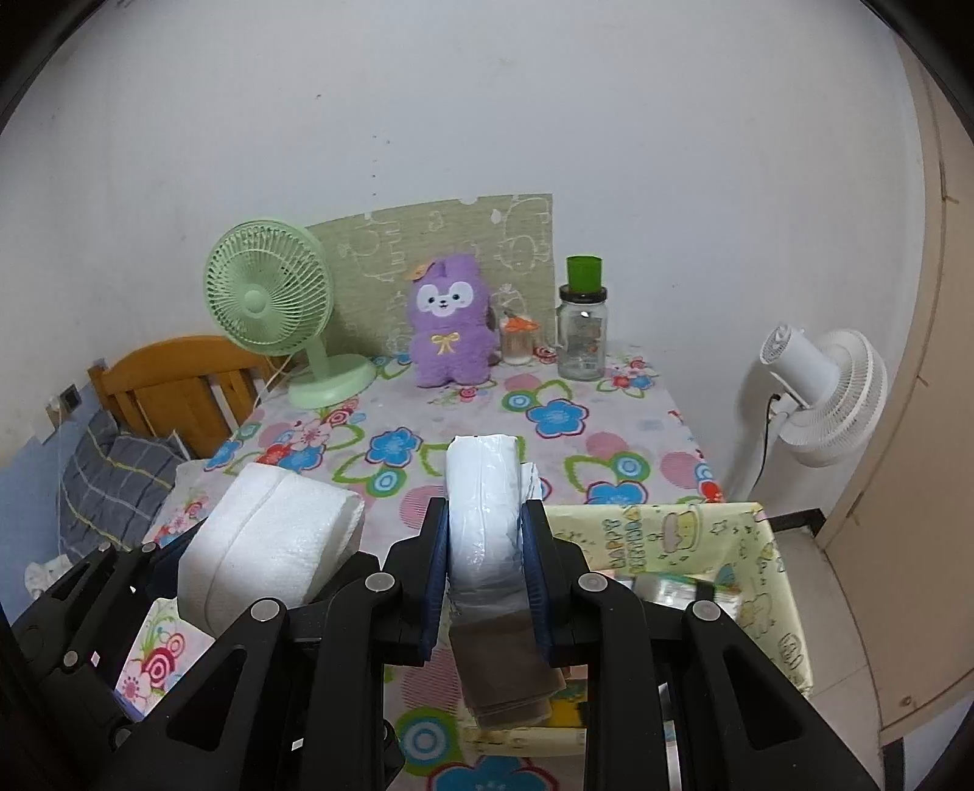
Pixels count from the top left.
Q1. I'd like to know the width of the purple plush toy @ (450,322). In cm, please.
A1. That'd be about 12.7 cm.

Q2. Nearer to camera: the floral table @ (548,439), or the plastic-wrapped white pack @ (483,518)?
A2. Going with the plastic-wrapped white pack.

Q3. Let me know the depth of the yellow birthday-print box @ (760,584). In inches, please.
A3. Its depth is about 7.3 in.

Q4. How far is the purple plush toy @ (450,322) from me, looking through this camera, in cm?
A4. Maybe 56.6 cm.

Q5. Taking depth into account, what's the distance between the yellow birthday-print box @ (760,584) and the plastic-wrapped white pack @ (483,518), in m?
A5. Somewhere around 0.219 m.

